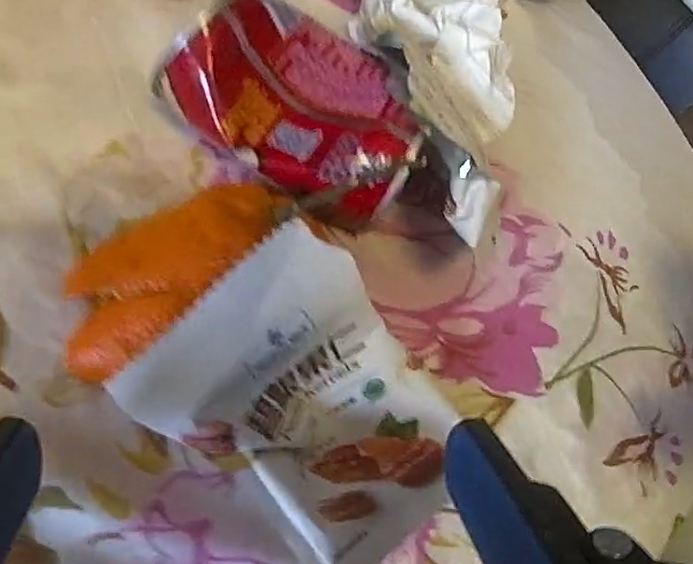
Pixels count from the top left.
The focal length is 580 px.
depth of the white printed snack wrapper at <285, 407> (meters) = 0.150
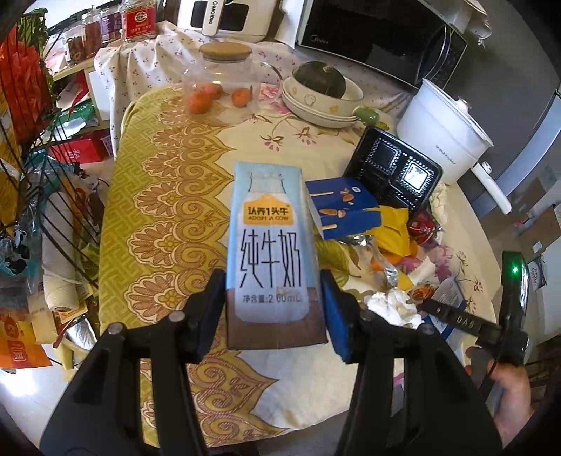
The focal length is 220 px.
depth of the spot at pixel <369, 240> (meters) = 0.217
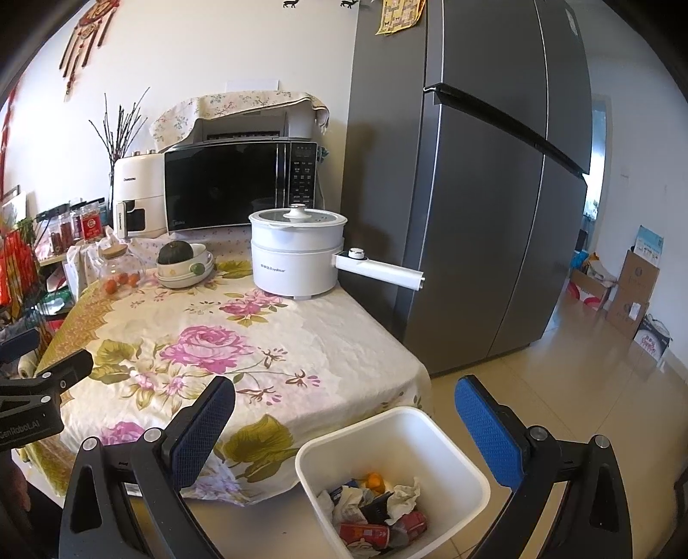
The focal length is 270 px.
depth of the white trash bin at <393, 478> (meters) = 0.472
